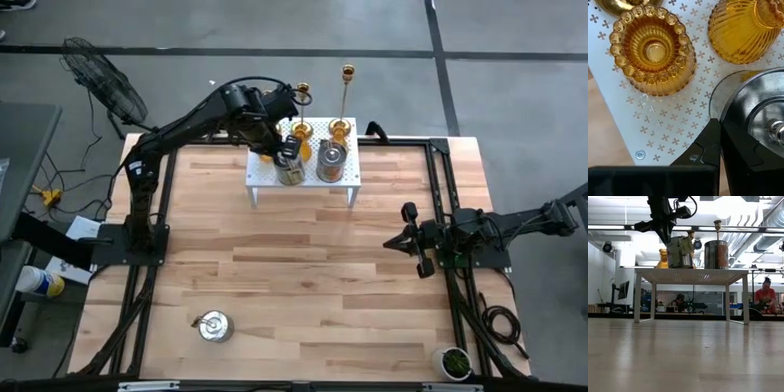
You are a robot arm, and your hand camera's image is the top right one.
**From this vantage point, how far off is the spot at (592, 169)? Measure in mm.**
38mm

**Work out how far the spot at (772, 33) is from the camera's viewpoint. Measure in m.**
0.141m

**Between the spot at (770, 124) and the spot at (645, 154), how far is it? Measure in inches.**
5.1in

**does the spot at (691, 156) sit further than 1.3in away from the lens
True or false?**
true

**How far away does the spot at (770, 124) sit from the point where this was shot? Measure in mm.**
106mm

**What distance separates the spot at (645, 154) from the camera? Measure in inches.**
7.5in

